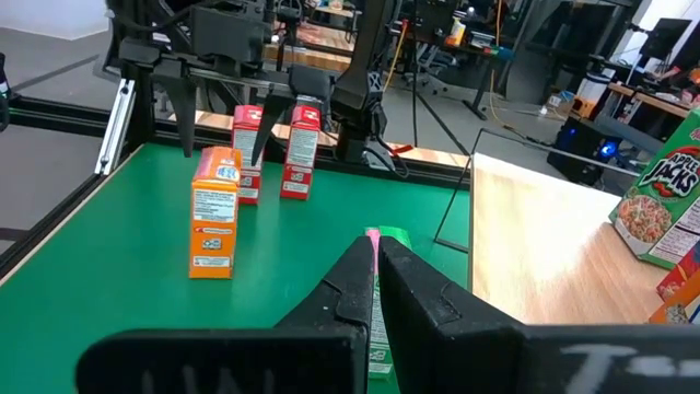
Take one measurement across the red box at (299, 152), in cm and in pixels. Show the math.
Physical size ≈ 4.1 cm
Edges: (286, 150), (315, 155)
Size in pixels = √((315 - 286)² + (155 - 150)²) = 29 px
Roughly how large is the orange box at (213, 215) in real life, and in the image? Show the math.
Physical size ≈ 13.8 cm
Edges: (209, 277), (218, 146)
Size in pixels = √((218 - 209)² + (277 - 146)²) = 131 px
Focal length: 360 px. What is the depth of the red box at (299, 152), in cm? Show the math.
Distance = focal length · physical size / size in pixels = 360 · 4.1 / 29 = 50.9 cm
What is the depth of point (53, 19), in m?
3.13
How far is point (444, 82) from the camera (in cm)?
456.0
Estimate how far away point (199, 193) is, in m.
0.32
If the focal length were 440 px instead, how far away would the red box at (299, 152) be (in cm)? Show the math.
Distance = focal length · physical size / size in pixels = 440 · 4.1 / 29 = 62.2 cm
